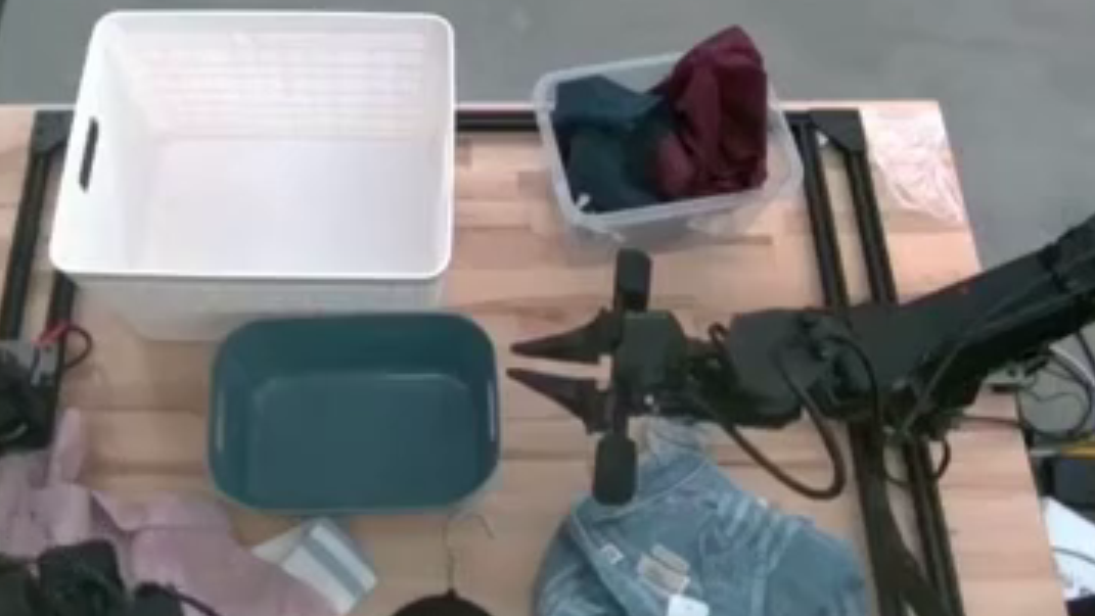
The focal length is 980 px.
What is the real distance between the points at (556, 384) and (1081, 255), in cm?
37.2
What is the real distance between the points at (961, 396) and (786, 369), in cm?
36.2
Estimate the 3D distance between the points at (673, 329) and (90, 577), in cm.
52.5
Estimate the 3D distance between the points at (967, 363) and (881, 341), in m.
0.221
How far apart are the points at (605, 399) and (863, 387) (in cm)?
18.1
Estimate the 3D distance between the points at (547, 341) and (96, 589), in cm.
44.4
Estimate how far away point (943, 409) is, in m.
0.883
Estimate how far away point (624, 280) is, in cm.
74.8
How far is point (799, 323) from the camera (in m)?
0.644
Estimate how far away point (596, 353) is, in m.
0.763
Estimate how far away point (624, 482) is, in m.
0.688
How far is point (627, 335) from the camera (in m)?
0.682
